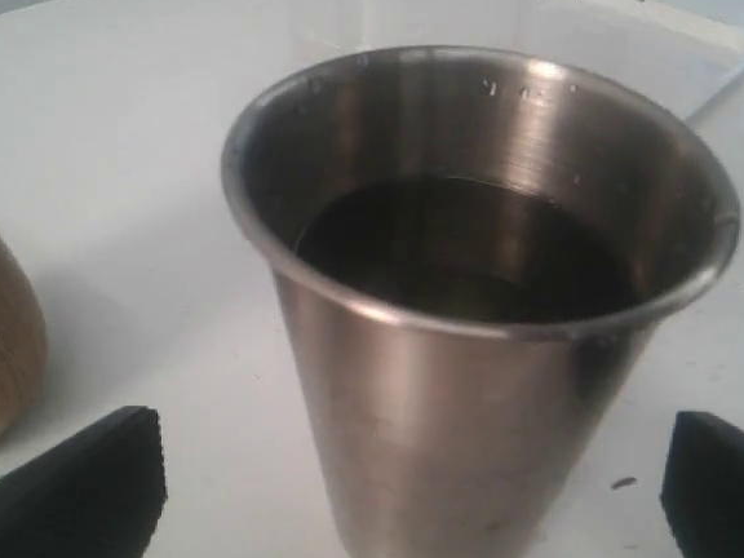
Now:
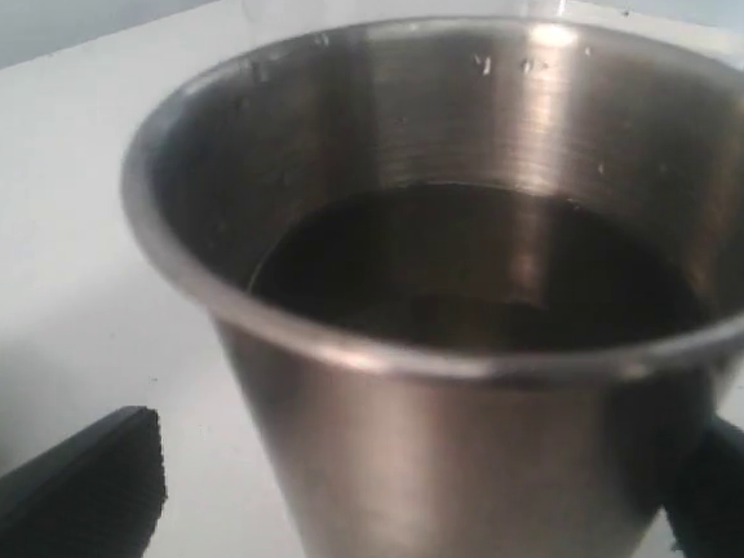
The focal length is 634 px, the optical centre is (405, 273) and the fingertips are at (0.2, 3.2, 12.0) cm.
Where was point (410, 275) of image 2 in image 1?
[417, 248]
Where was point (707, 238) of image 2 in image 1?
[646, 242]
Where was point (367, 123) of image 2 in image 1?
[394, 127]
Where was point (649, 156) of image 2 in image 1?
[613, 176]
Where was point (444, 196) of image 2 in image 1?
[450, 187]
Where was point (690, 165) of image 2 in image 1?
[640, 188]
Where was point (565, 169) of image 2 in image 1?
[548, 176]
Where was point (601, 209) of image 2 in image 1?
[573, 210]
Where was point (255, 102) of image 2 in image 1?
[309, 109]
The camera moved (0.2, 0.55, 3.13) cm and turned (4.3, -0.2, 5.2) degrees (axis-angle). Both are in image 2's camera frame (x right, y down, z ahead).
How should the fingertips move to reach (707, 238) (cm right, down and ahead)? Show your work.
In image 1: (646, 242)
Lens distortion: small
Corrected for the turn = (646, 242) rotated by (-4.3, 0.2, -5.2) degrees = (646, 268)
Shift in x = 646 - 707 = -61 px
Pixels from centre = 646 - 405 = 241 px
Depth = (focal length · move right - pixels from centre · move ahead) / shift = (634 · 0.2 - 241 · 3.13) / (-61) = (126.8 - 754.33) / (-61) = -627.53 / (-61) = 10.3 cm
Right of the camera = (x - centre x) · depth / focal length = (707 - 405) · 10.3 / 634 = 4.9 cm
Down from the camera = (y - centre y) · depth / focal length = (238 - 273) · 10.3 / 634 = -0.6 cm
From the fingertips = (right, down, depth) - fingertips = (4.9, -0.6, 10.3) - (0.2, 3.2, 12.0) = (4.7, -3.8, -1.7) cm
Between the fingers? no
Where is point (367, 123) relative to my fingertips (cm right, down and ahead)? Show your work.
In image 1: (394, 127)
Lens distortion: small
Corrected for the turn = (394, 127) rotated by (-4.3, 0.2, -5.2) degrees = (385, 178)
Shift in y = 178 - 123 = 55 px
Pixels from centre = 178 - 273 = -95 px
Depth = (focal length · move down - pixels from centre · move ahead) / shift = (634 · 0.55 - (-95) · 3.13) / 55 = (348.7 - (-297.35)) / 55 = 646.05 / 55 = 11.7 cm
Right of the camera = (x - centre x) · depth / focal length = (367 - 405) · 11.7 / 634 = -0.7 cm
Down from the camera = (y - centre y) · depth / focal length = (123 - 273) · 11.7 / 634 = -2.8 cm
From the fingertips = (right, down, depth) - fingertips = (-0.7, -2.8, 11.7) - (0.2, 3.2, 12.0) = (-0.9, -6.0, -0.3) cm
Between the fingers? no
